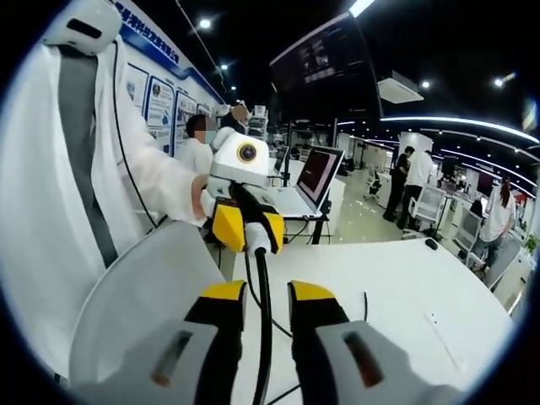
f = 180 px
Give me the range from the camera to the point at (339,196). [feet] Number only. -> 6.9
Depth order question: does the point at (409,223) come after the wall posters seen at (156,101) going away from the camera? (Y/N)
Answer "None" if you can't see it. -> Y
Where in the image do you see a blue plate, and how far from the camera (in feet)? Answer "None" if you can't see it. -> None
How much farther from the camera is the point at (363,166) than the point at (165,127)? [feet] Number only. -> 10.5
